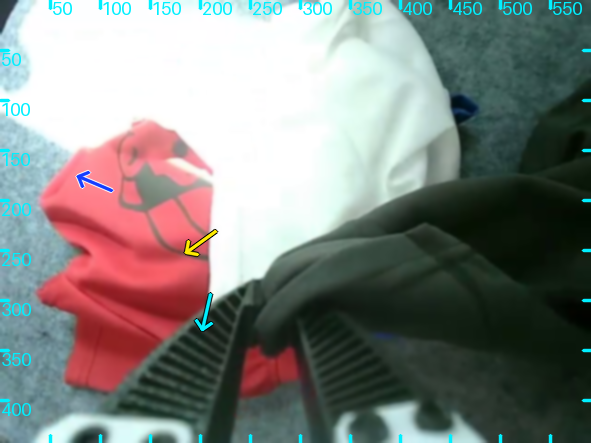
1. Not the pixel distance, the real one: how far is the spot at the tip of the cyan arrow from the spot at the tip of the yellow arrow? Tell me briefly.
About 12.2 cm apart.
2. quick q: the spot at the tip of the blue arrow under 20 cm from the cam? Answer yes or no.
no
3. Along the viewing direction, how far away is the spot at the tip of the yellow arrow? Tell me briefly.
It's about 22.3 cm away.
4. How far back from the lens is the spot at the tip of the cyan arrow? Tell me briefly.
The camera is 10.6 cm from the spot at the tip of the cyan arrow.
